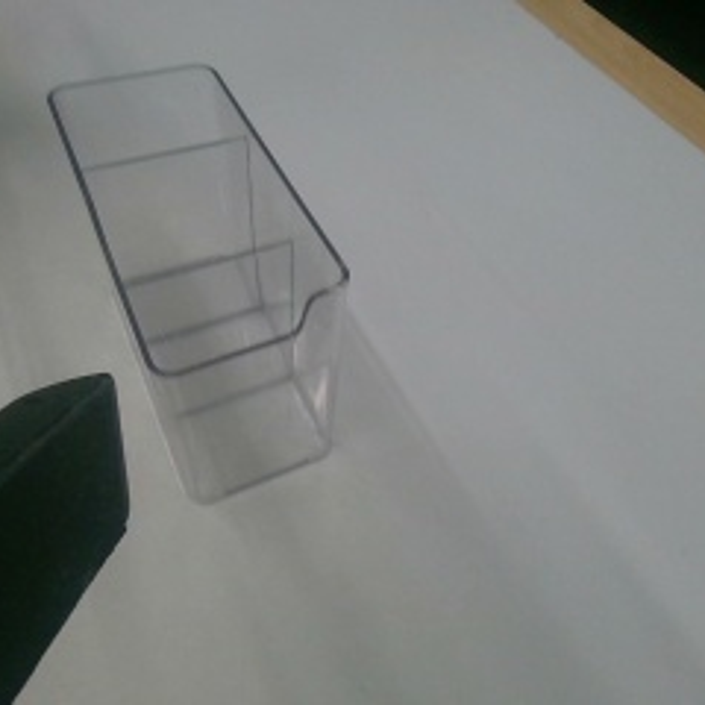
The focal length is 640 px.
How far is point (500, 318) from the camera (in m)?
0.32
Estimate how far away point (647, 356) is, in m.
0.32
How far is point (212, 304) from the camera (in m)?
0.31
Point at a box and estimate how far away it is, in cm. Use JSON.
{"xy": [215, 277], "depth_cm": 31.9}
